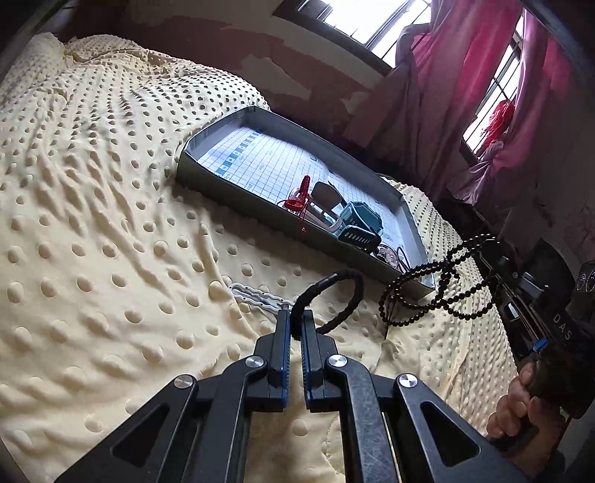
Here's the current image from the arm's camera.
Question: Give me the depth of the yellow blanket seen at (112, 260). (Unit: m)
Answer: ~0.099 m

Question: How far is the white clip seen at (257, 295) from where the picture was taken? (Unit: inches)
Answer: ~6.5 in

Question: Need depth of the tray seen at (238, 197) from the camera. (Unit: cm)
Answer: ~19.7 cm

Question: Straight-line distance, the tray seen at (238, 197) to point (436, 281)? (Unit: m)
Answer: ~0.346 m

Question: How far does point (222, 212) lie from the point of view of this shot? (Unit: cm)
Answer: ~19.7 cm

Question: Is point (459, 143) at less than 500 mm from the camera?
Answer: nope

